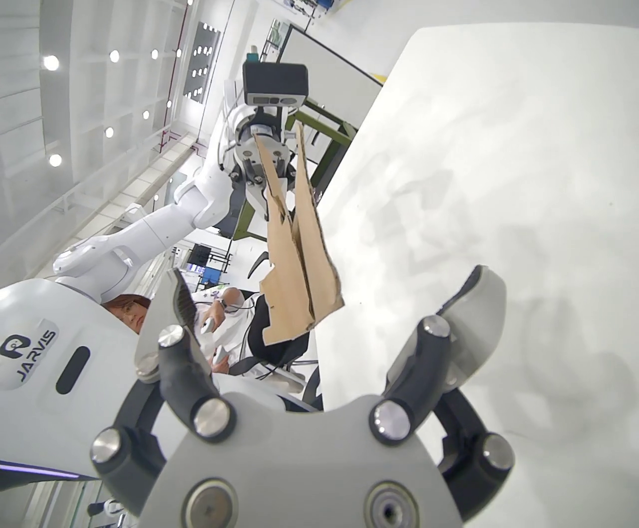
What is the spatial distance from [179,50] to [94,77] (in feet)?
6.84

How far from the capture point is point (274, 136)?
33.0 cm

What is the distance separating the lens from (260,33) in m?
4.49

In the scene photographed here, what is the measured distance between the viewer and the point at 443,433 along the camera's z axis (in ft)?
0.74

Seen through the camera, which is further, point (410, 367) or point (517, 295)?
point (517, 295)

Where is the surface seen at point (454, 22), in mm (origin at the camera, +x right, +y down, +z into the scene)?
(767, -1243, 1193)

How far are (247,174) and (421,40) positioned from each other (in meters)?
0.45

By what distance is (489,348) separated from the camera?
0.242 feet

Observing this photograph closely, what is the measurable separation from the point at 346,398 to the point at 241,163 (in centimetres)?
39.0

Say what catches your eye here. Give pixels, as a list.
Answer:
- carton (294, 270)

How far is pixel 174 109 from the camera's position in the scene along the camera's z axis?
18.961 ft

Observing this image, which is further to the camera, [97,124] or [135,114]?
[135,114]

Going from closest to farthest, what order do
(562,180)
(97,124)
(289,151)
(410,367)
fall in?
(410,367), (562,180), (289,151), (97,124)

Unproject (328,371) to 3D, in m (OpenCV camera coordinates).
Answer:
(0.027, 0.238, 0.459)

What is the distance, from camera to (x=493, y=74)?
28.0 centimetres

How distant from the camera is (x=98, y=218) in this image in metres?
4.83

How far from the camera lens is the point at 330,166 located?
119.8cm

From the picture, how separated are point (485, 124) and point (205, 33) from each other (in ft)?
22.79
